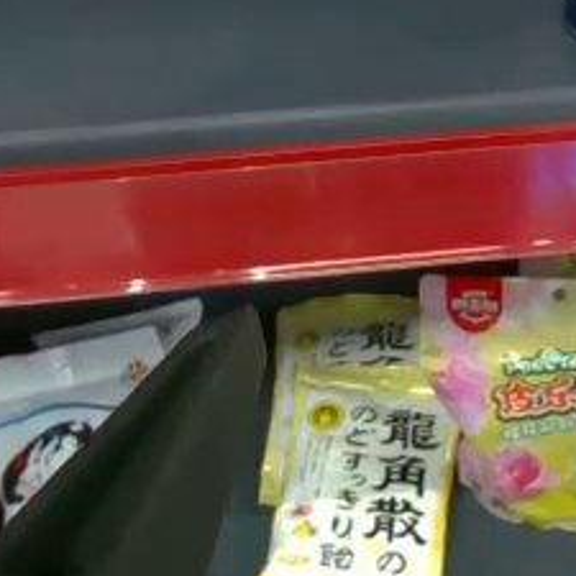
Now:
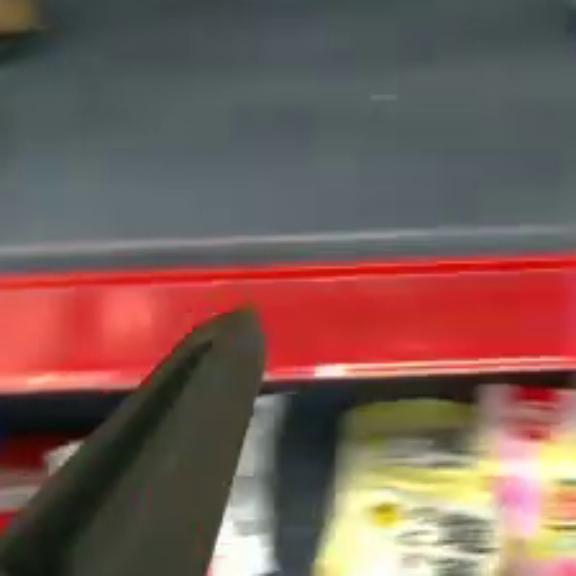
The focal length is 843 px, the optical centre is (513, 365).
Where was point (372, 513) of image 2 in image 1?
[315, 415]
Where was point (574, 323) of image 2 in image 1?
[521, 207]
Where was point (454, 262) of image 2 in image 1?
[382, 144]
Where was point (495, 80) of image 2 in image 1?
out of view
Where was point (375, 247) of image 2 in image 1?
[290, 130]
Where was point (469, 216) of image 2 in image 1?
[396, 90]
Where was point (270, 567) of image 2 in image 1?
hidden
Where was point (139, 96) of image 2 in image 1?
out of view
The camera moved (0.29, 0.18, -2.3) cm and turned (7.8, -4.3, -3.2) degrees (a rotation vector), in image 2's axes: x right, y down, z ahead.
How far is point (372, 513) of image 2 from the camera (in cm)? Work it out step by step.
In image 1: (315, 415)
Lens distortion: small
Corrected for the turn = (315, 415) rotated by (-7.8, 4.3, 3.2) degrees = (372, 521)
Parallax in y = 521 - 513 = 8 px, too small to triangulate
Depth ≈ 66.1 cm
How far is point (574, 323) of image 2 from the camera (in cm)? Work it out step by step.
In image 1: (521, 207)
Lens distortion: small
Corrected for the turn = (521, 207) rotated by (-7.8, 4.3, 3.2) degrees = (589, 326)
Parallax in x = 589 - 574 = 15 px
Pixels from centre = 589 - 513 = 76 px
Depth = (focal length · move right - pixels from centre · move ahead) / parallax = (843 · 0.29 - 76 · (-2.3)) / 15 = (244.47 - (-174.8)) / 15 = 419.27 / 15 = 28.0 cm
